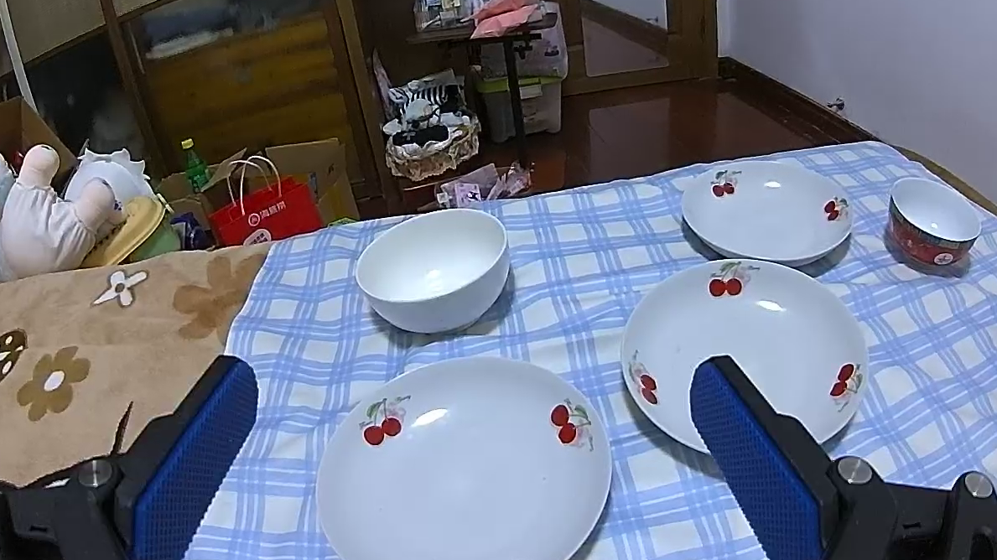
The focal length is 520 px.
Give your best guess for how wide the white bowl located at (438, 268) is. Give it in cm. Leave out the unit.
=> 13.4
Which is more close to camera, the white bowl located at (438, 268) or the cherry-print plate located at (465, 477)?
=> cherry-print plate
